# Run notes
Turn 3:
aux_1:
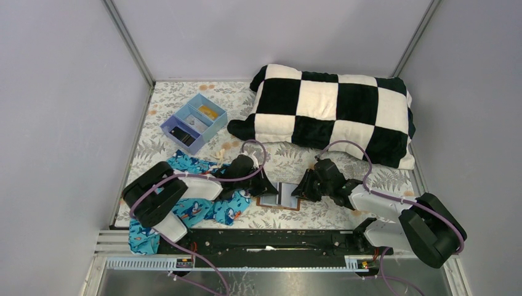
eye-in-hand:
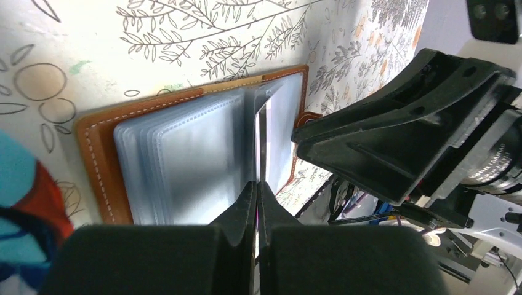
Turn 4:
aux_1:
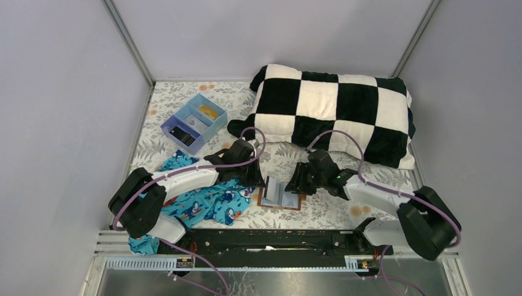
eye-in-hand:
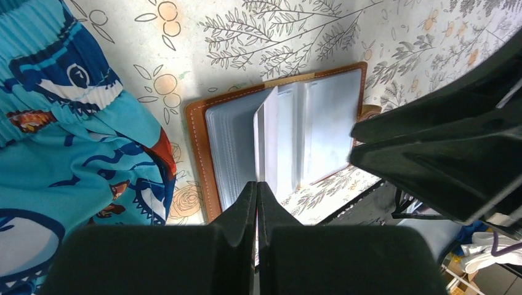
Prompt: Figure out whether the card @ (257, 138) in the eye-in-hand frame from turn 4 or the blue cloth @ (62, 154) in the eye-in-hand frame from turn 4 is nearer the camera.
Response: blue cloth

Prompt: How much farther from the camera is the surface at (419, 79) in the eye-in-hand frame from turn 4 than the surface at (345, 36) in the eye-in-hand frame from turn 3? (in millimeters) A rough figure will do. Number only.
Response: 52

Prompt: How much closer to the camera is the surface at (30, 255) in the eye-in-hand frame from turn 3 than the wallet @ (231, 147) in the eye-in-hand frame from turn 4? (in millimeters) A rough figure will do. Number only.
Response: 101

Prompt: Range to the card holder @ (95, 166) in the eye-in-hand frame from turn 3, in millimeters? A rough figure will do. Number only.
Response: 100

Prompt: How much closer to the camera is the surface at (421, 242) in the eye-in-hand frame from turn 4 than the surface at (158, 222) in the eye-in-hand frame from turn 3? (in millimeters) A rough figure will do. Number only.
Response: 85

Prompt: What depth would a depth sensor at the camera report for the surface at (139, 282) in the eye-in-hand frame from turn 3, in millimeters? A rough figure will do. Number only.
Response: 29

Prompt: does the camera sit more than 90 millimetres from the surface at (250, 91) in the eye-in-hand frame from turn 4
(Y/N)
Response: Y.

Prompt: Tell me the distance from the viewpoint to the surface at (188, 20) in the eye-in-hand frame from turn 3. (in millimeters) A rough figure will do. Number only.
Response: 112

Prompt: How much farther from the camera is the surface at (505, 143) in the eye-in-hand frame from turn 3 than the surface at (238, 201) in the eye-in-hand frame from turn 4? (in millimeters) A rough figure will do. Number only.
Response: 62

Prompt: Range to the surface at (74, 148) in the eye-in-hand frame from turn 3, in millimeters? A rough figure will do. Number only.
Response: 93

